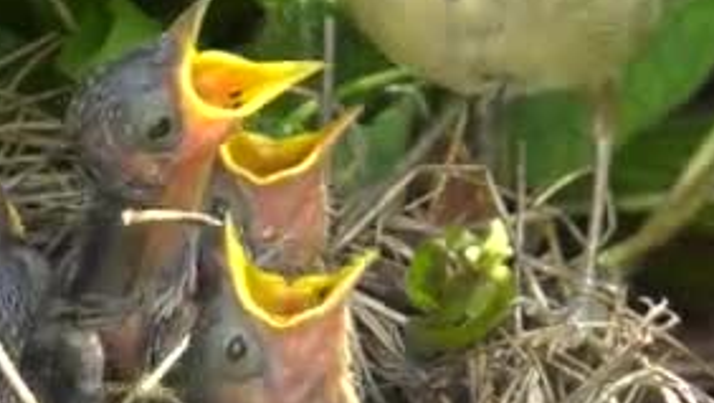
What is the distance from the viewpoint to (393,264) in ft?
8.06

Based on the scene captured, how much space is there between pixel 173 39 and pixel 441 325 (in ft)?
1.25

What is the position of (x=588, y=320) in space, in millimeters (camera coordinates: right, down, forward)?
(230, 119, 2341)

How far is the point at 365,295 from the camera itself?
2411mm

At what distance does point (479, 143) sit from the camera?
269 centimetres

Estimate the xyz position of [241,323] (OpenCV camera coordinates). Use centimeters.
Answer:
(-10, 11, 207)

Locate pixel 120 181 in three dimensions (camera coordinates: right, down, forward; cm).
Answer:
(-22, -2, 219)

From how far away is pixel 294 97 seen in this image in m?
2.54

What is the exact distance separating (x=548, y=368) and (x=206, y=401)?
387 mm

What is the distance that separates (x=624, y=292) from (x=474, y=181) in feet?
0.71

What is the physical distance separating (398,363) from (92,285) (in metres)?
0.32

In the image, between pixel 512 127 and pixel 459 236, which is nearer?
pixel 459 236

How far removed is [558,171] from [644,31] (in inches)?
8.9

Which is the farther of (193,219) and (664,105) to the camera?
(664,105)

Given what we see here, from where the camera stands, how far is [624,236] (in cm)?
278

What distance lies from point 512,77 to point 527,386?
0.38 m

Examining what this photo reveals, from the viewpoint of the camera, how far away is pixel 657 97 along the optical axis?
2777 millimetres

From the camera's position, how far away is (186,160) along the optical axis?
218 cm

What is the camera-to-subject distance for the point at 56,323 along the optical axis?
7.34ft

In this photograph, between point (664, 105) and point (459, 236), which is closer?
point (459, 236)

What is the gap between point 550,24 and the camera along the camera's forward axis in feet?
8.10
